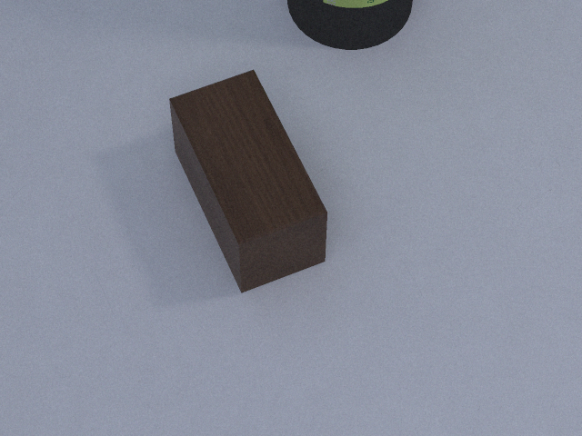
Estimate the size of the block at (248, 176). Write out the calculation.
Physical size ≈ 11.2 cm
Opposite edges: (206, 86), (293, 273)
Size in the image = √((293 - 206)² + (273 - 86)²) = 206 px
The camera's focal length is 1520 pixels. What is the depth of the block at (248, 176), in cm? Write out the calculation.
Distance = focal length × physical size / size in the image = 1520 × 11.2 / 206 = 82.6 cm
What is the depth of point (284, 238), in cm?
79.0
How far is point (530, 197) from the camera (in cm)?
85.4
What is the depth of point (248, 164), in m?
0.799
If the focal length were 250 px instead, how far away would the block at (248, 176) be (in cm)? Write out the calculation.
Distance = focal length × physical size / size in the image = 250 × 11.2 / 206 = 13.6 cm
